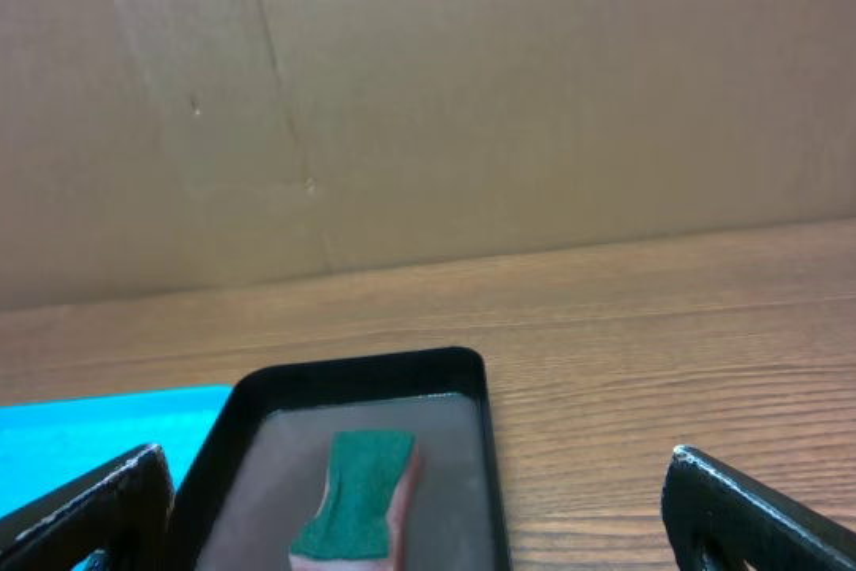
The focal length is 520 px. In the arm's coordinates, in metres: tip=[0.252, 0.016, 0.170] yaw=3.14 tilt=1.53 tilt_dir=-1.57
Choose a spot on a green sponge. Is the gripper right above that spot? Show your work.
Green sponge: pixel (346, 532)
Where the gripper would land: below the image
Offset right in the image: about -0.062 m
Offset up in the image: about 0.115 m
Image right, in the arm's axes = (cos(yaw), sin(yaw)) = (cos(3.14), sin(3.14)) = (-1.000, 0.002)
Image up, in the arm's axes = (-sin(yaw), cos(yaw)) = (-0.002, -1.000)
Move = offset right * image right + offset up * image up = -0.062 * (-1.000, 0.002) + 0.115 * (-0.002, -1.000) = (0.062, -0.115) m
New position = tip + move = (0.252, 0.016) + (0.062, -0.115) = (0.314, -0.099) m
Length of the move = sqrt(0.062^2 + (-0.115)^2) = 0.131 m
Lined up (within 0.02 m)? 0.131 >= 0.02, so no
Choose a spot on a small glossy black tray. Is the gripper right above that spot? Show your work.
Small glossy black tray: pixel (416, 390)
Where the gripper would land: below the image
Offset right in the image: about -0.027 m
Offset up in the image: about 0.251 m
Image right, in the arm's axes = (cos(yaw), sin(yaw)) = (cos(3.14), sin(3.14)) = (-1.000, 0.002)
Image up, in the arm's axes = (-sin(yaw), cos(yaw)) = (-0.002, -1.000)
Move = offset right * image right + offset up * image up = -0.027 * (-1.000, 0.002) + 0.251 * (-0.002, -1.000) = (0.026, -0.251) m
New position = tip + move = (0.252, 0.016) + (0.026, -0.251) = (0.278, -0.235) m
Length of the move = sqrt(0.026^2 + (-0.251)^2) = 0.252 m
Lined up (within 0.02 m)? 0.252 >= 0.02, so no
